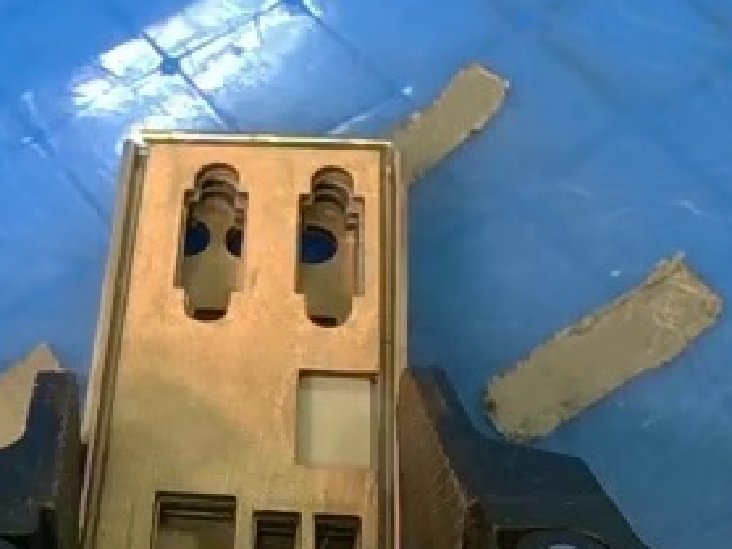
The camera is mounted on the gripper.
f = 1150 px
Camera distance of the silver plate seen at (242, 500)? 6.3 inches
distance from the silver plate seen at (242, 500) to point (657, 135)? 4.2 inches
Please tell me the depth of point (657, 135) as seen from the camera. 8.6 inches
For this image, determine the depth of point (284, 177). 7.4 inches
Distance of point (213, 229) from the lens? 7.4 inches
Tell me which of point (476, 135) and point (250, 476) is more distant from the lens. point (476, 135)
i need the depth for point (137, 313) 6.8 inches
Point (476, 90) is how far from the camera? 8.6 inches
